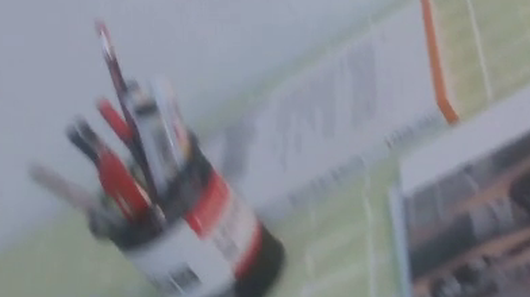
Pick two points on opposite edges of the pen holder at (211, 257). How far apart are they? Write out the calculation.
Actual size ≈ 8.0 cm
Opposite edges: (156, 286), (243, 200)
Size in pixels = √((243 − 156)² + (286 − 200)²) = 122 px
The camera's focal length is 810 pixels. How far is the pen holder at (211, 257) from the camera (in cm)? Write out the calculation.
Depth = focal length × actual size ÷ size in pixels = 810 × 8.0 ÷ 122 = 53.1 cm
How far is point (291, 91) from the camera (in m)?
0.730
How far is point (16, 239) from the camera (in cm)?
97.6
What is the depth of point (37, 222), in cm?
96.0
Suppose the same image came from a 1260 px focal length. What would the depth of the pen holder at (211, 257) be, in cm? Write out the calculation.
Depth = focal length × actual size ÷ size in pixels = 1260 × 8.0 ÷ 122 = 82.6 cm
